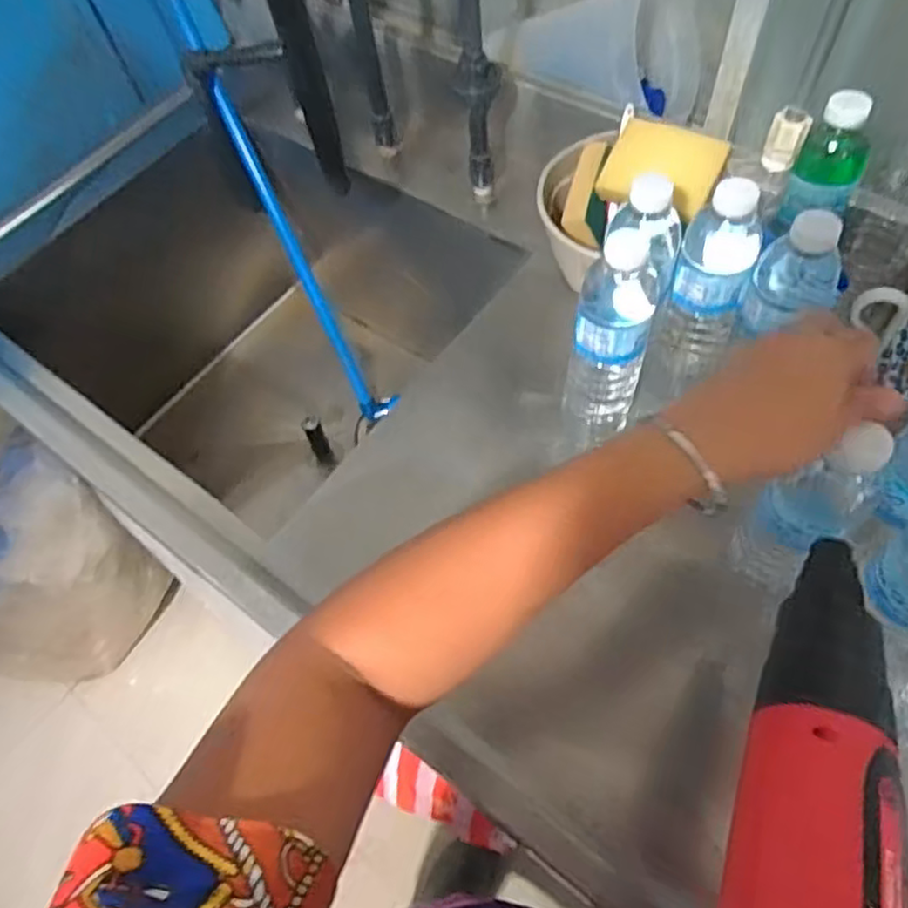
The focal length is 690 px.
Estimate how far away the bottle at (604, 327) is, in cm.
56.9
